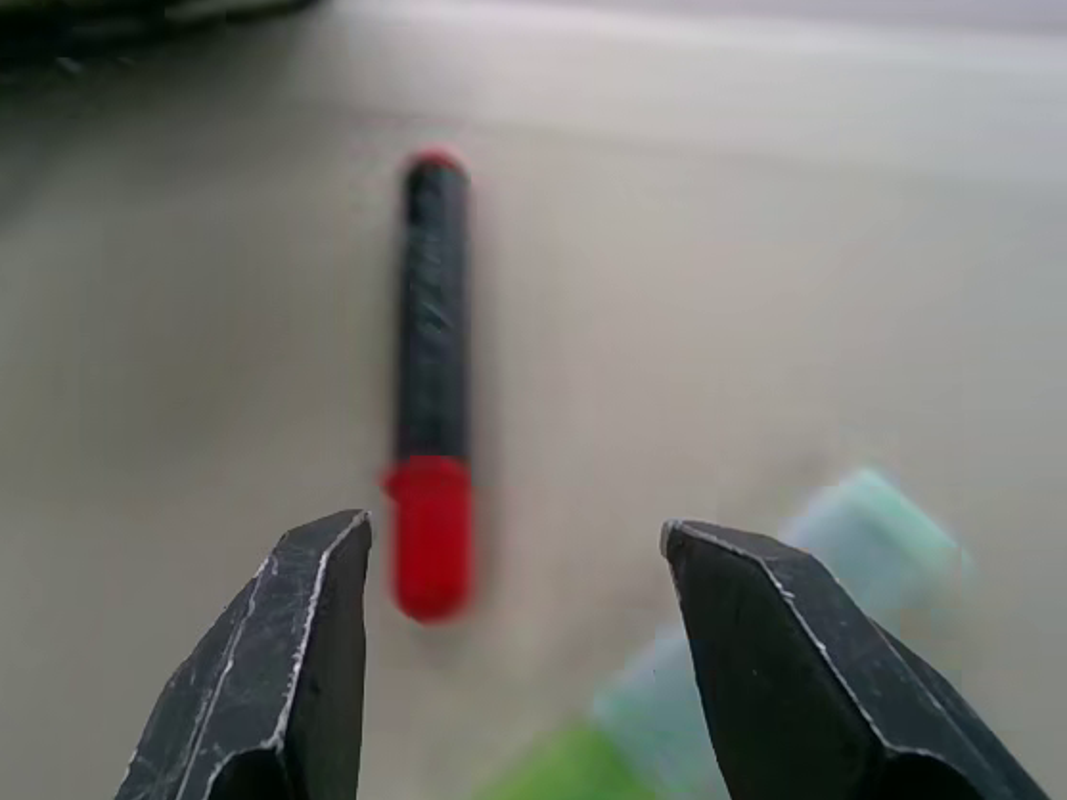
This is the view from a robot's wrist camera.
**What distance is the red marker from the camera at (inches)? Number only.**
6

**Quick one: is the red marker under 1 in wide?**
Yes

